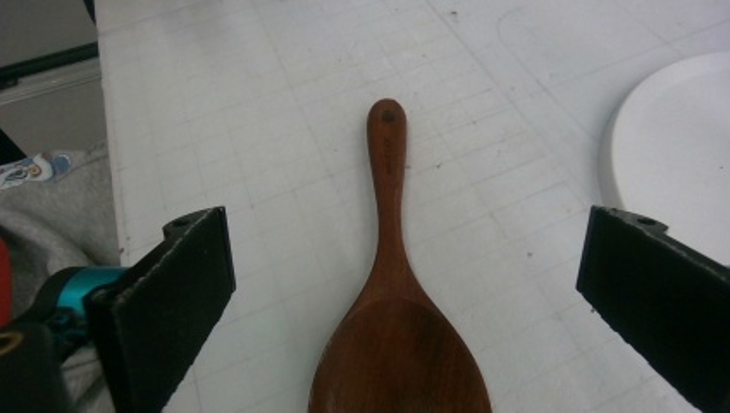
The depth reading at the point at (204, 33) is 283 millimeters.
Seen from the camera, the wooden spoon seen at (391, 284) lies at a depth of 175 millimeters.
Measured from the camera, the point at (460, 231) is 199 millimeters away.
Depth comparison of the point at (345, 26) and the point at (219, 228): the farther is the point at (345, 26).
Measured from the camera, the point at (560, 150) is 217 millimeters away.
